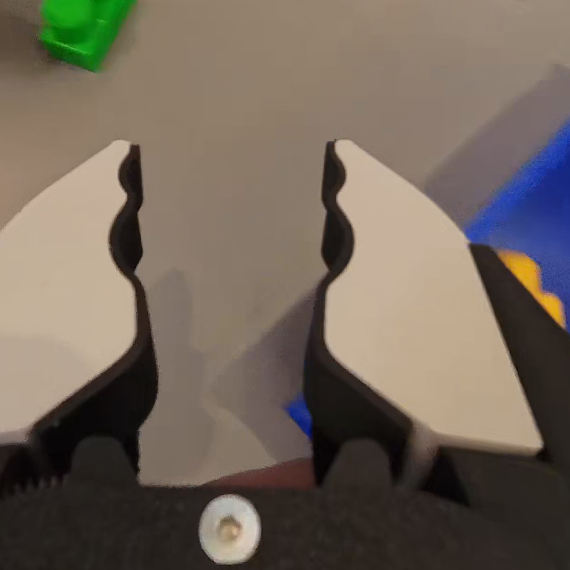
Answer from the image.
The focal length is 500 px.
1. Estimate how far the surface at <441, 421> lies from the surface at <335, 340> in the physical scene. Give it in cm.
1.7 cm
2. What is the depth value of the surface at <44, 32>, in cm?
25.1 cm
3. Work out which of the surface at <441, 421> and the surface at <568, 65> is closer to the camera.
the surface at <441, 421>
